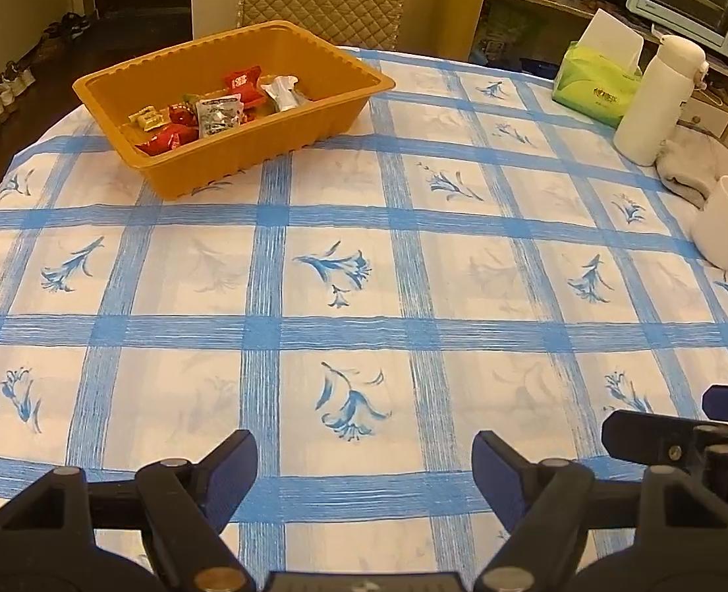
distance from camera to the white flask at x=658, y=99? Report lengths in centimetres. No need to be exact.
About 51 centimetres.
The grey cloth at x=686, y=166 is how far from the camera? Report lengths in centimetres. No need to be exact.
About 55 centimetres.
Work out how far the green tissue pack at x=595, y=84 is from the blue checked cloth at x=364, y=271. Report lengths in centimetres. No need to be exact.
About 49 centimetres.
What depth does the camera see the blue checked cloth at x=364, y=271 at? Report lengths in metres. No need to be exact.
About 0.38 metres.
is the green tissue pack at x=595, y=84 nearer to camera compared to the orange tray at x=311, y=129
No.
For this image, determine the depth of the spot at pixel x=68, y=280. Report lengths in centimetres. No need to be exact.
About 34 centimetres.
